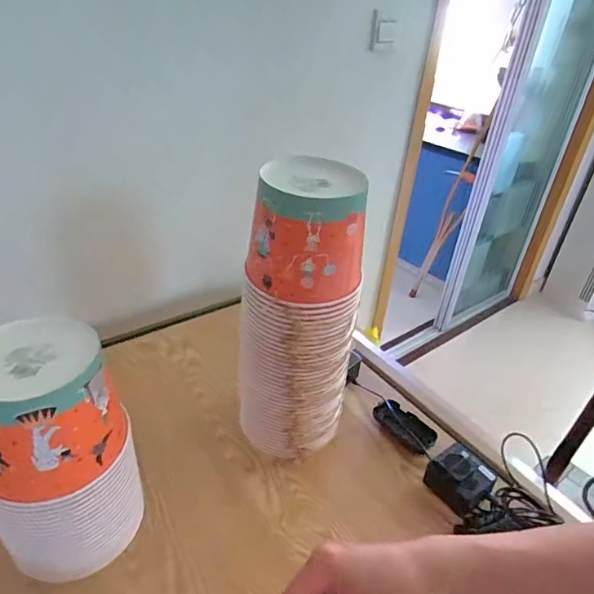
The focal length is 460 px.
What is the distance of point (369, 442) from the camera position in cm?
75.4

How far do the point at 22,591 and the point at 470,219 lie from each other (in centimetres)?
219.0

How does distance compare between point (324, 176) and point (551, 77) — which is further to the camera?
point (551, 77)

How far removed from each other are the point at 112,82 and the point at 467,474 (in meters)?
0.739

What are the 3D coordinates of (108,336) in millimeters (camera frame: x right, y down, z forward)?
(-379, 79, 921)

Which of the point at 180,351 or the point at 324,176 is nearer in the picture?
the point at 324,176

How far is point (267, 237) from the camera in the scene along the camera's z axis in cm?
53.5

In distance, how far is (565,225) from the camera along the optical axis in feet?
8.080

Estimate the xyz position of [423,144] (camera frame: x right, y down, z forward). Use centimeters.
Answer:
(67.5, -81.0, 244.3)

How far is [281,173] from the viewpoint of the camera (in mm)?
543

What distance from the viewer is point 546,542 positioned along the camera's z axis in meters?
0.381

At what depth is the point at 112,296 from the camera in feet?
2.899

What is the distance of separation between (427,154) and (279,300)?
2.068 m

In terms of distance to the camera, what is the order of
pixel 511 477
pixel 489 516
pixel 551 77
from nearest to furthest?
pixel 489 516 < pixel 511 477 < pixel 551 77

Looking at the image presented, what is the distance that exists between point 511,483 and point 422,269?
1.987 m

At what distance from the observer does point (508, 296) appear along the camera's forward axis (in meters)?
2.587

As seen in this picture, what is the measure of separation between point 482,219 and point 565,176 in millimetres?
490

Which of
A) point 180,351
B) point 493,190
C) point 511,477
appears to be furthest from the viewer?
point 493,190

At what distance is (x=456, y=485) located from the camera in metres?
0.662

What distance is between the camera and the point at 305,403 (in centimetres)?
65.4

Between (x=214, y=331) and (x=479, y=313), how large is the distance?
202.7 cm

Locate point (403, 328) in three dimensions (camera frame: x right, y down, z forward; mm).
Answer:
(625, 184, 2696)

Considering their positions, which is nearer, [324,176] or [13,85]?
[324,176]
